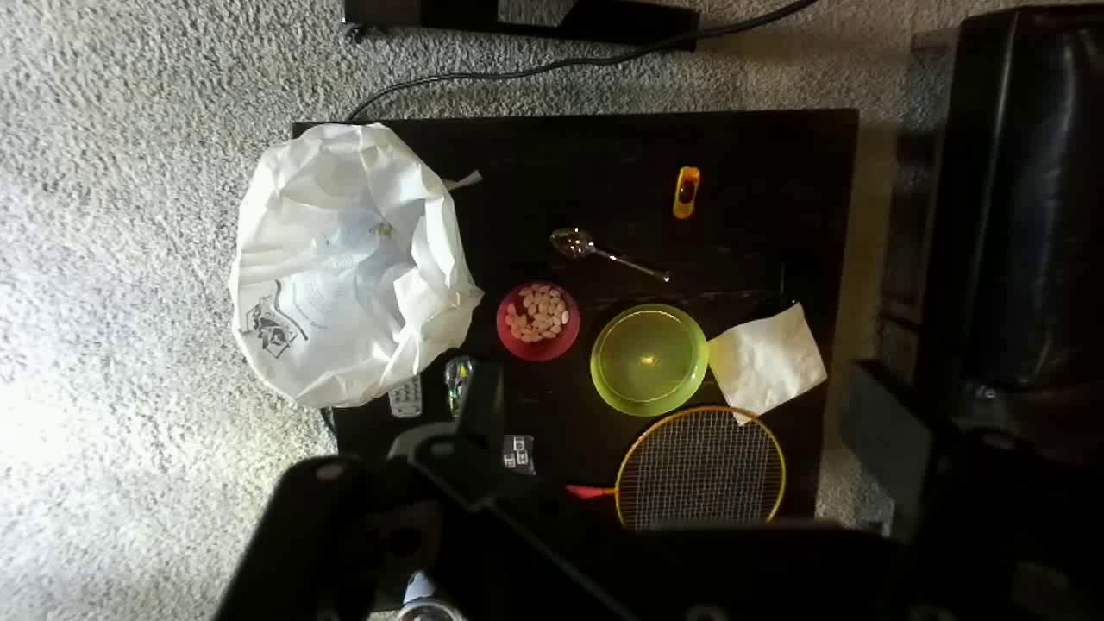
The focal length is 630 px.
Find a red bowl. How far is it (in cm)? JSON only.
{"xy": [539, 353], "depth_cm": 96.8}
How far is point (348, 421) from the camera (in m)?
0.97
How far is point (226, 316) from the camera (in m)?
1.33
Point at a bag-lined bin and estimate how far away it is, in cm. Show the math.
Location: (272, 219)
Opposite edges: (302, 134), (382, 394)
Size in pixels = √((382 − 302)² + (394 − 134)²) = 272 px
Actual size ≈ 32.6 cm
Distance = focal length × actual size / size in pixels = 630 × 32.6 / 272 = 75.5 cm
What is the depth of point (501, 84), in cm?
126.2
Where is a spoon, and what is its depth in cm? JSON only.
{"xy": [580, 247], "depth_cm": 92.7}
